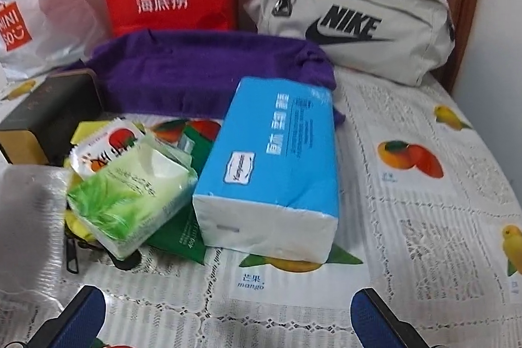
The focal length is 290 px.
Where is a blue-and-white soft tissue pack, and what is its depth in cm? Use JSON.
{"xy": [265, 197], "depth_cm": 16.3}
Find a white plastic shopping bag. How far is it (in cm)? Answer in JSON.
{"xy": [43, 27], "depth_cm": 35.7}
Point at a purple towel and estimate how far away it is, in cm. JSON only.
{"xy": [179, 73], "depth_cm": 38.3}
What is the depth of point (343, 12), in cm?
34.7
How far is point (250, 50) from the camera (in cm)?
41.8
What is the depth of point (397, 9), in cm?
32.1
